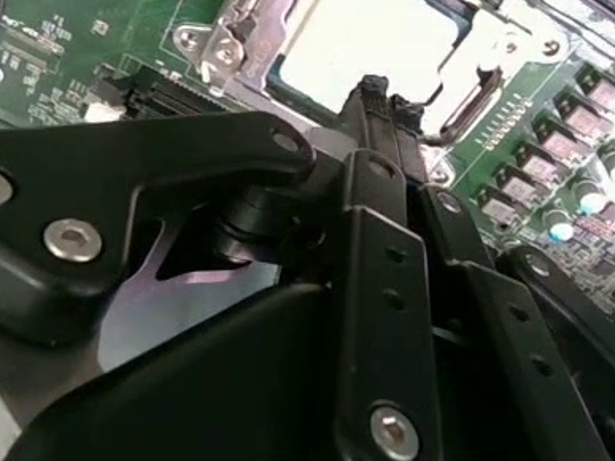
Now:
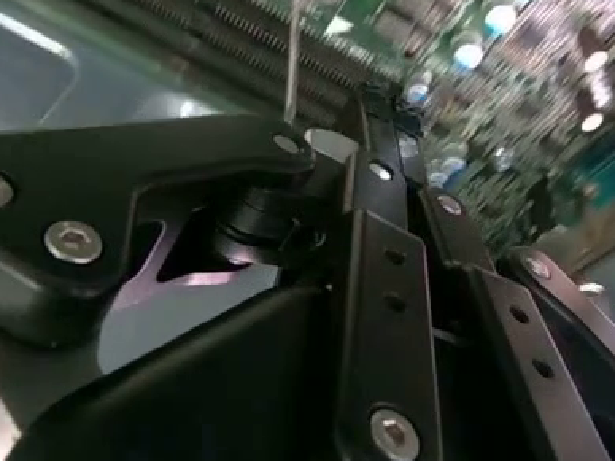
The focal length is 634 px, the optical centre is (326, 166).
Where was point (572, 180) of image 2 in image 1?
out of view
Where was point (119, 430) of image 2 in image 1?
on the gripper
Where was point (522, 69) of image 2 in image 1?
[601, 236]
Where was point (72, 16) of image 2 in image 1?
hidden
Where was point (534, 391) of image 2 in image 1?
on the gripper
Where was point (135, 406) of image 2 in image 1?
on the gripper
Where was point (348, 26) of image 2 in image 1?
hidden
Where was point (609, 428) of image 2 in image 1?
on the gripper
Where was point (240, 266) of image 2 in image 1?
on the gripper
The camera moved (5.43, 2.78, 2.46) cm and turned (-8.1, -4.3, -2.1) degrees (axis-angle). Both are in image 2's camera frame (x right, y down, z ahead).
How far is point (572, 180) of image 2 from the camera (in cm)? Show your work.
Same point in image 1: out of view, so can't triangulate
Depth ≈ 21.8 cm
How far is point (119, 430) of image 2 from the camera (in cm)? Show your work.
Same point in image 1: it moves with the camera, so can't triangulate
Depth ≈ 5.8 cm
